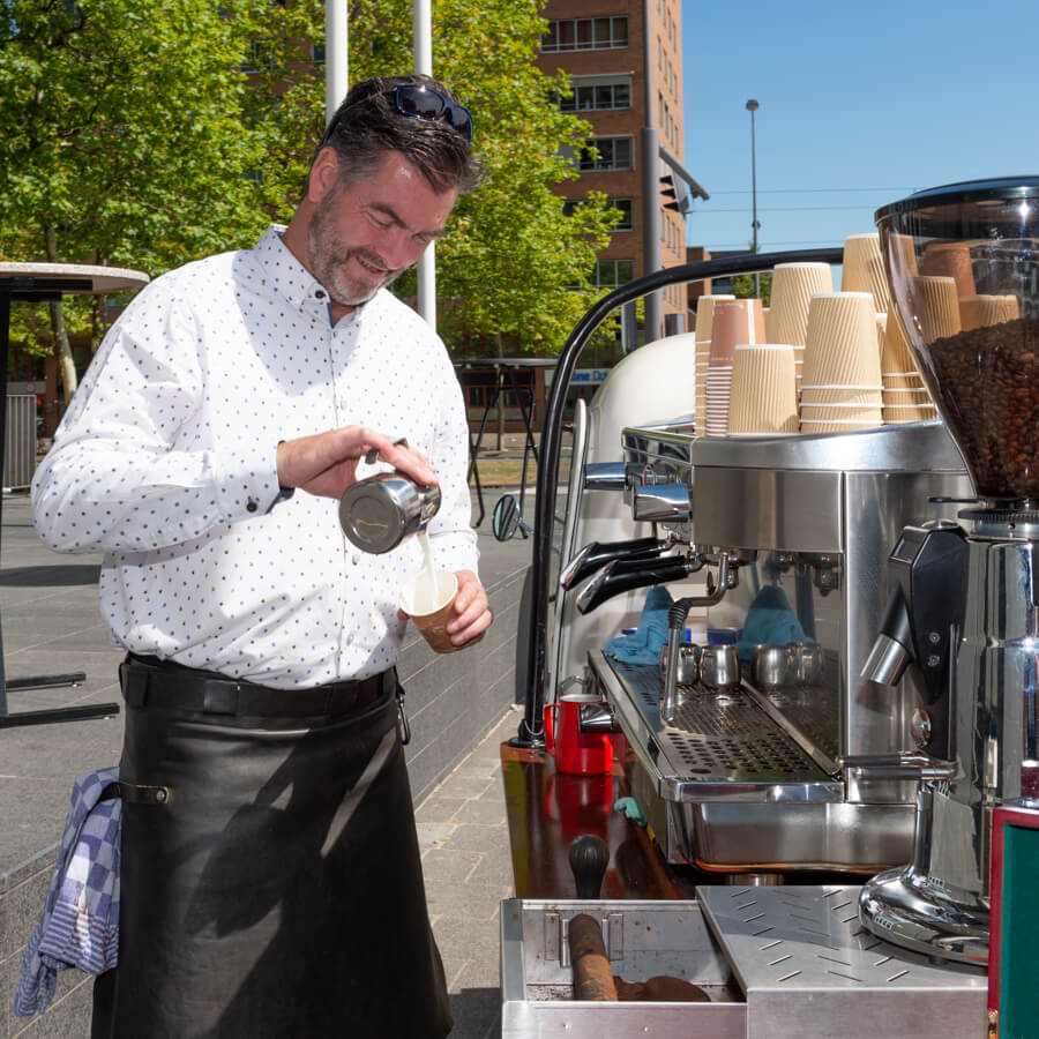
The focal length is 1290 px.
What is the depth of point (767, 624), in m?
2.549
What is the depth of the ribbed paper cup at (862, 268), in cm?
233.8
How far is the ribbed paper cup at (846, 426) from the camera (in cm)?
200.4
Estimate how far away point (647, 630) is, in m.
3.047
